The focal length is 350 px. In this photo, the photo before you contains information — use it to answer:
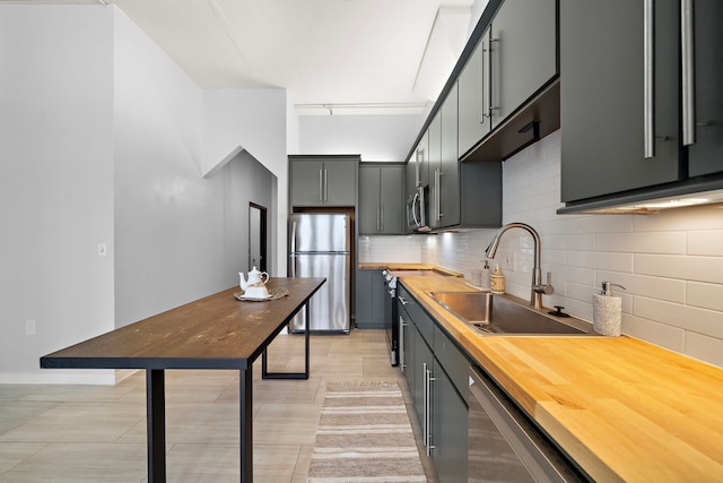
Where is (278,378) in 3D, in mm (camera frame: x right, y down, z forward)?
(-769, 1266, 3238)

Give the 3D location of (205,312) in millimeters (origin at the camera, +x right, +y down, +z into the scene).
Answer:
(-809, 368, 1809)

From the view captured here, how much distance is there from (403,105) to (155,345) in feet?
15.7

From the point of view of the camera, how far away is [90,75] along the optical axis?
3131 mm

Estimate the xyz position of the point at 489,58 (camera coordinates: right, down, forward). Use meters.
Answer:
(0.64, -0.91, 1.73)

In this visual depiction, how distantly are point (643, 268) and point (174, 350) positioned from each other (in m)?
1.61

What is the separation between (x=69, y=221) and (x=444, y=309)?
336 cm

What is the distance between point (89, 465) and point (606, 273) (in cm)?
287

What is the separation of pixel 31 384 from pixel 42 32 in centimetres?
315

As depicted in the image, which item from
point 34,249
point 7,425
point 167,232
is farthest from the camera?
point 167,232

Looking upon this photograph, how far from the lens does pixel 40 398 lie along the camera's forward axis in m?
2.86

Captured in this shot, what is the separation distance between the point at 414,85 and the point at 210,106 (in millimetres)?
2758

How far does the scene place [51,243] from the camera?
3123 mm

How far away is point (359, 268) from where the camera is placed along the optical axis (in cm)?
498

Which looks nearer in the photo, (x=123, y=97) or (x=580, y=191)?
(x=580, y=191)

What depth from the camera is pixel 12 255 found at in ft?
10.2

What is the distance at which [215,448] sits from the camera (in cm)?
218

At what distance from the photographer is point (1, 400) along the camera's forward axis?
2.81m

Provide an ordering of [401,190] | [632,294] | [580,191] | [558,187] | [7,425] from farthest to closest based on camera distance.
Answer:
1. [401,190]
2. [7,425]
3. [558,187]
4. [632,294]
5. [580,191]

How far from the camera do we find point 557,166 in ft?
5.57

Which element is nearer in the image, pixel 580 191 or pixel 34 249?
pixel 580 191

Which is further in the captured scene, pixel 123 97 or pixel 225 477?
pixel 123 97

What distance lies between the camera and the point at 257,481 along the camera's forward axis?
1.87m
